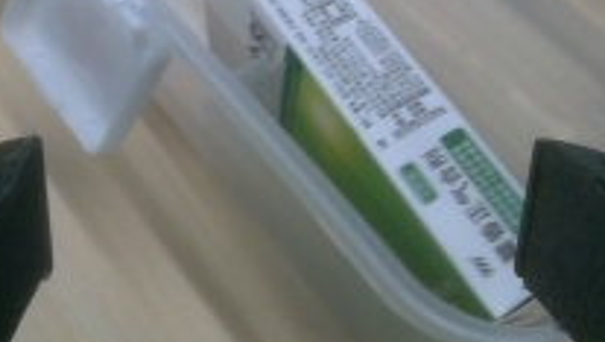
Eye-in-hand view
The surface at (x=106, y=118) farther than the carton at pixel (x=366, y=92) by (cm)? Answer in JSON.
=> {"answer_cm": 2.6}
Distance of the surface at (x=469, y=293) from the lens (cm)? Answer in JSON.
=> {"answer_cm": 15.9}
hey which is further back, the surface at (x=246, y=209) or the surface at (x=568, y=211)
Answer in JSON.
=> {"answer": "surface at (x=246, y=209)"}
